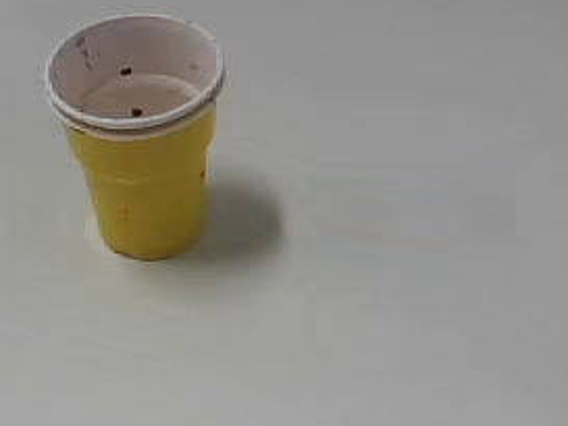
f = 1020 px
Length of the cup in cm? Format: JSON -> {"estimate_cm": 9.7}
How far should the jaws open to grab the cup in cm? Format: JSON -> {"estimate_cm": 5.7}
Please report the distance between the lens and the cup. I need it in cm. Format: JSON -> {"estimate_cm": 43.7}
